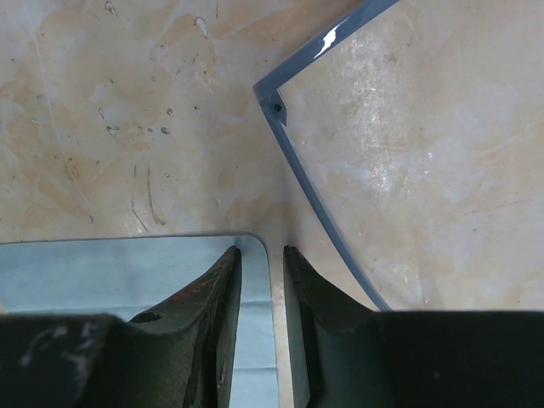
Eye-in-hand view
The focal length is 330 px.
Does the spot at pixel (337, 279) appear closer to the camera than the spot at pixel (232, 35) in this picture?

Nope.

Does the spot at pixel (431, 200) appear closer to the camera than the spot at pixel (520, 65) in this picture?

Nope.

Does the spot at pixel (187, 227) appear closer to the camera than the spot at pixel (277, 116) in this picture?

Nope.

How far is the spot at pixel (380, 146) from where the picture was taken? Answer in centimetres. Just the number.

12.8

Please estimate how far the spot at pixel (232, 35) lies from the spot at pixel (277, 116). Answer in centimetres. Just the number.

3.1

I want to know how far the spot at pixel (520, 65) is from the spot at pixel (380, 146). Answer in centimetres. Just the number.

5.3

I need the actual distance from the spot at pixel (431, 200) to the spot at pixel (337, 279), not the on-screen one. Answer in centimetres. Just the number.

5.5

